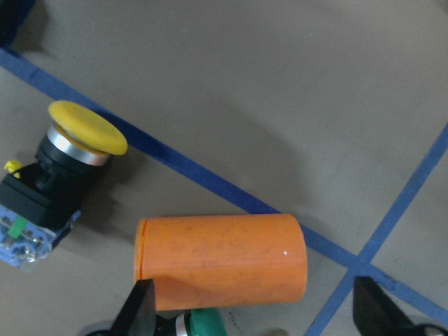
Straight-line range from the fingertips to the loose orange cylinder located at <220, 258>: 0.024 m.
